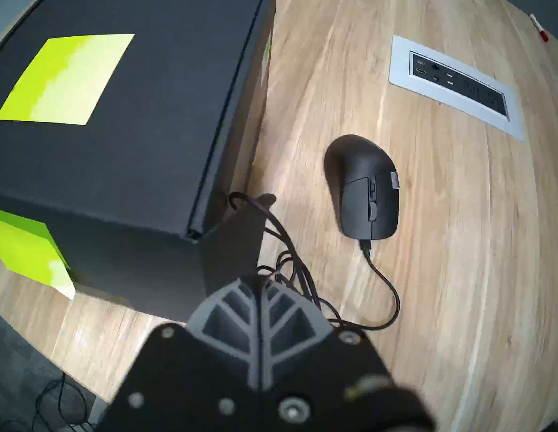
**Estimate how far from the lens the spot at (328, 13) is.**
Around 39.1 cm

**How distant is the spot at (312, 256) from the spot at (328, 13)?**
Around 39.8 cm

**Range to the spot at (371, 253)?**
Around 27.7 cm

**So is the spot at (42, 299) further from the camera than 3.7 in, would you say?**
Yes

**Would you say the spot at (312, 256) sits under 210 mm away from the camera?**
No

